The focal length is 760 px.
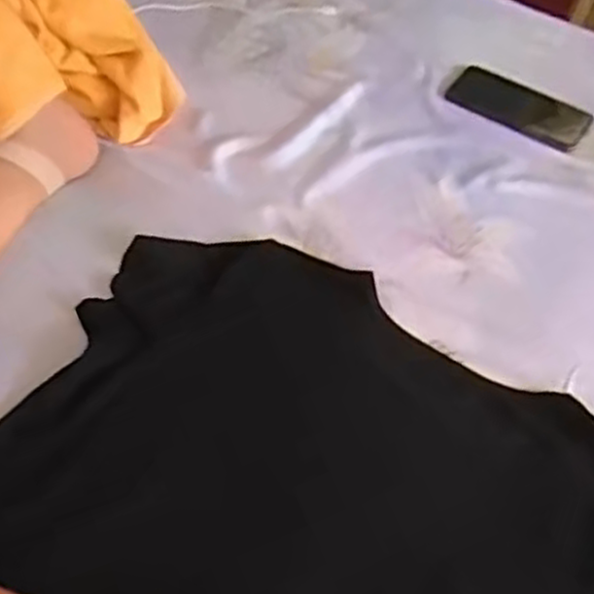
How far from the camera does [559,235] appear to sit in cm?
80.6

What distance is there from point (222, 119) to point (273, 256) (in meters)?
0.214

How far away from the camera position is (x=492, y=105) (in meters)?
0.911

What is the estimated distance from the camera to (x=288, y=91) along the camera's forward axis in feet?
2.899

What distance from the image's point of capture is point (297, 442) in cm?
61.1

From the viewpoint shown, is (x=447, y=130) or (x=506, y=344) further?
(x=447, y=130)

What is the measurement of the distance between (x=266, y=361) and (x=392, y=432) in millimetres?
119

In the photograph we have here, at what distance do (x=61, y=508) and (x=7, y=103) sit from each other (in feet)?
1.228

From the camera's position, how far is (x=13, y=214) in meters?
0.703

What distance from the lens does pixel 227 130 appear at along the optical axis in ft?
2.733

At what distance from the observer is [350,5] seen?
984 millimetres

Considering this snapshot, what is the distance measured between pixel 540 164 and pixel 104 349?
51.3 centimetres

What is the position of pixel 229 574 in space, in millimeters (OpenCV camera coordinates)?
(-56, 233, 618)

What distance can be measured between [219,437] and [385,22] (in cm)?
60.9

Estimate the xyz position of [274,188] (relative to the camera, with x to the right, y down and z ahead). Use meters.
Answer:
(-0.025, -0.108, 0.791)

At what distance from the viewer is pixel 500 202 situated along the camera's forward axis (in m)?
0.823

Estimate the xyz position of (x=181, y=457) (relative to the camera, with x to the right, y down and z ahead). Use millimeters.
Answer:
(-92, 128, 590)

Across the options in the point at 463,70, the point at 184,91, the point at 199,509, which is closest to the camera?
the point at 199,509

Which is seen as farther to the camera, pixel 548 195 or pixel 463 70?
pixel 463 70

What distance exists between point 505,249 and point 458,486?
0.868 ft

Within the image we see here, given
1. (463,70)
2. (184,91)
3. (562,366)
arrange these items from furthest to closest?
(463,70) > (184,91) > (562,366)

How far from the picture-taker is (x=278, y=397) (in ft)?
1.951

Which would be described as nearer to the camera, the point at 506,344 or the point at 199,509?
the point at 199,509
